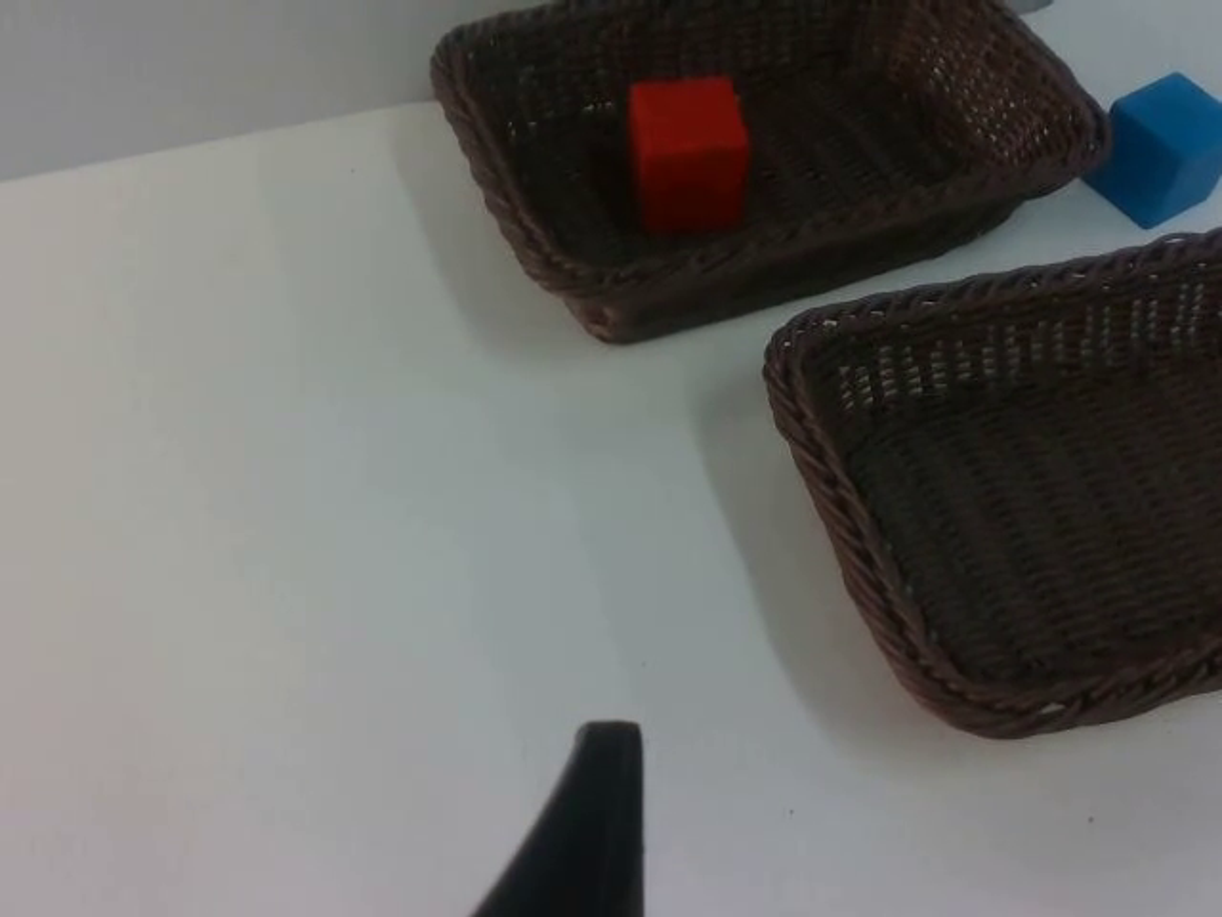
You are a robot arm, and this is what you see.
Q1. Set the gripper width for the red cube at pixel [690, 132]: how wide is it, in inches? Number only.
A1. 2.0

Q2. So how far is the red cube at pixel [690, 132] from the blue cube at pixel [1165, 167], in inches? Number only.
A2. 9.5

